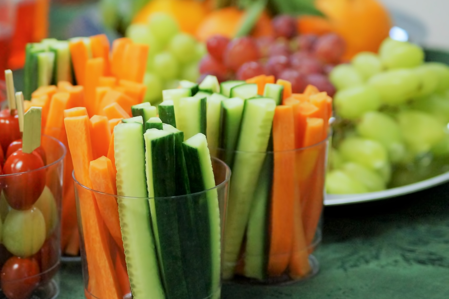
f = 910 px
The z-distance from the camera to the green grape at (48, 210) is 47.5 cm.
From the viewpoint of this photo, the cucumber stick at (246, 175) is 48.1 cm away.
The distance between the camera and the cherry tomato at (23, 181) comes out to 45.7 cm.
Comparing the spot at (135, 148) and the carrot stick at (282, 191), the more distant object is the carrot stick at (282, 191).
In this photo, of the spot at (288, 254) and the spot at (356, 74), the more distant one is the spot at (356, 74).
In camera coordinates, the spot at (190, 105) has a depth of 45.9 cm.
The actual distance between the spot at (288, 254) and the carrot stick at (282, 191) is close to 3.7 cm.
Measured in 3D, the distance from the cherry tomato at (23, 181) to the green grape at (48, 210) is 2.6 cm.
